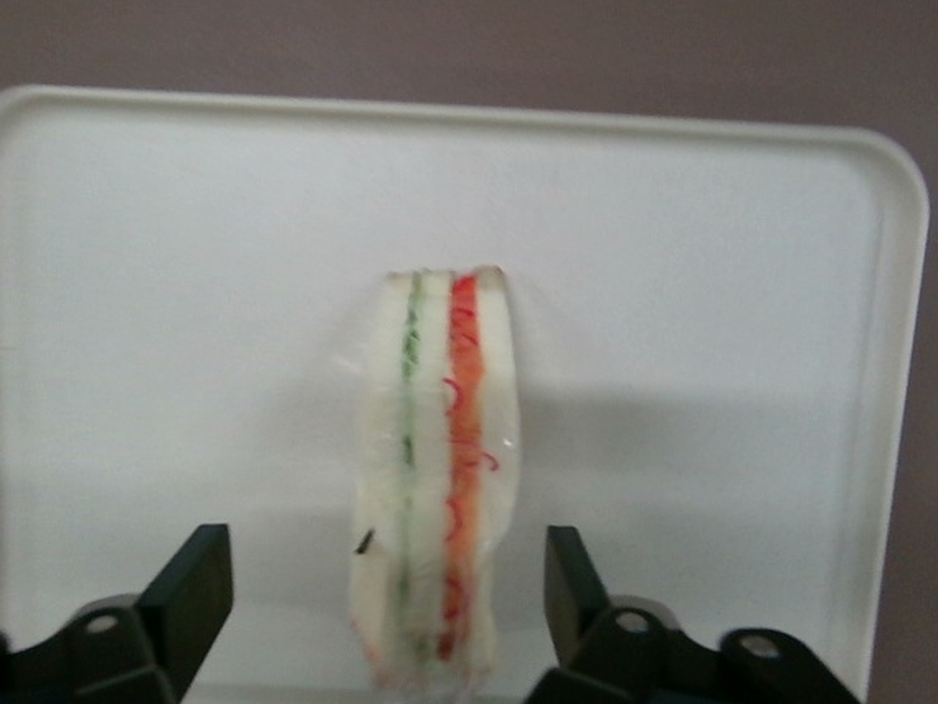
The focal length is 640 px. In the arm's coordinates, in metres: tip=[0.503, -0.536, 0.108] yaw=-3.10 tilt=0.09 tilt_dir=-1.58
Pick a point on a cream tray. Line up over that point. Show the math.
Cream tray: pixel (157, 349)
Going straight down, the gripper lands at: (402, 485)
Error right in the image ~ -0.102 m
Error up in the image ~ 0.041 m
Image right, in the arm's axes = (cos(yaw), sin(yaw)) = (cos(-3.10), sin(-3.10)) = (-0.999, -0.042)
Image up, in the arm's axes = (-sin(yaw), cos(yaw)) = (0.042, -0.999)
Move = error right * image right + error up * image up = -0.102 * (-0.999, -0.042) + 0.041 * (0.042, -0.999) = (0.104, -0.037) m
Target = tip + move = (0.503, -0.536) + (0.104, -0.037) = (0.607, -0.573) m
Length of the move = sqrt(0.104**2 + (-0.037)**2) = 0.110 m
Lined up already (within 0.02 m)? 0.110 >= 0.02, so no
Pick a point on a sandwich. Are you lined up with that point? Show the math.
Sandwich: pixel (436, 481)
Going straight down, the gripper lands at: (402, 485)
Error right in the image ~ 0.011 m
Error up in the image ~ 0.001 m
Image right, in the arm's axes = (cos(yaw), sin(yaw)) = (cos(-3.10), sin(-3.10)) = (-0.999, -0.042)
Image up, in the arm's axes = (-sin(yaw), cos(yaw)) = (0.042, -0.999)
Move = error right * image right + error up * image up = 0.011 * (-0.999, -0.042) + 0.001 * (0.042, -0.999) = (-0.011, -0.001) m
Target = tip + move = (0.503, -0.536) + (-0.011, -0.001) = (0.492, -0.537) m
Length of the move = sqrt((-0.011)**2 + (-0.001)**2) = 0.011 m
Lined up (within 0.02 m)? 0.011 < 0.02, so yes
